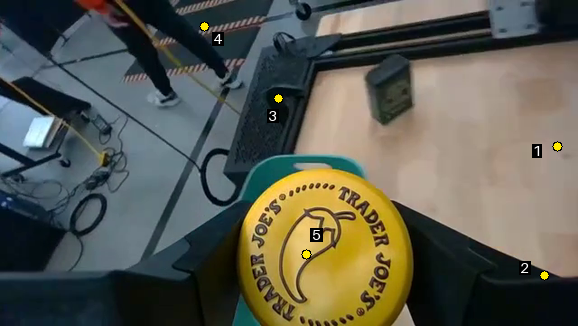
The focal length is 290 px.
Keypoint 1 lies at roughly 12.8 inches from the camera.
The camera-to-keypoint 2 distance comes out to 2.2 inches.
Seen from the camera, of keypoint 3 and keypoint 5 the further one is keypoint 3.
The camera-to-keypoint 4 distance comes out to 109.3 inches.
